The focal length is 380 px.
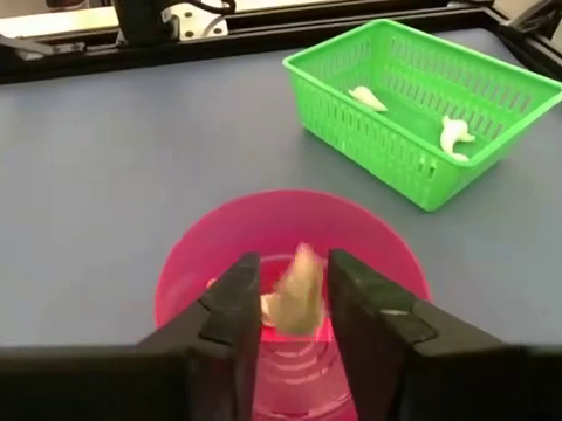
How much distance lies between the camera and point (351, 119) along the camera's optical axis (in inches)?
10.00

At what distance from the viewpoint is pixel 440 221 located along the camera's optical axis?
25.1 centimetres

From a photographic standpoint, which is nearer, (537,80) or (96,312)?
(96,312)

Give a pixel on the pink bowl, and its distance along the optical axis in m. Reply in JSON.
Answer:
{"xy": [353, 228], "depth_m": 0.204}

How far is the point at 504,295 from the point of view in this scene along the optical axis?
0.21 meters

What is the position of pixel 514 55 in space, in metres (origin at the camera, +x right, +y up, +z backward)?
(0.229, 0.153, -0.389)

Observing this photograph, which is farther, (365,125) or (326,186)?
(326,186)

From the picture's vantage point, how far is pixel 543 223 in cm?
24.9

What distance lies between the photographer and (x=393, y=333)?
66mm

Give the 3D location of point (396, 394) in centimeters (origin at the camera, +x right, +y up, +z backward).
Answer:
(2.0, -3.2, -6.6)

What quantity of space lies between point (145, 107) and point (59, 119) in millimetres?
81

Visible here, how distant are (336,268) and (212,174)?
20.5 centimetres

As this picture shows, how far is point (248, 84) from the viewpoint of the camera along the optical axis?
1.217 ft

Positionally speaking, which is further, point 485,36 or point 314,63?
point 485,36

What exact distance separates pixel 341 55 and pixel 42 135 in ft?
0.88

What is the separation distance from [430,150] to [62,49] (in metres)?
0.38

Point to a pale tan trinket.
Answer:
[295, 291]

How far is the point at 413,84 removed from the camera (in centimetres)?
32.0

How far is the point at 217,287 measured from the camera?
8.0cm
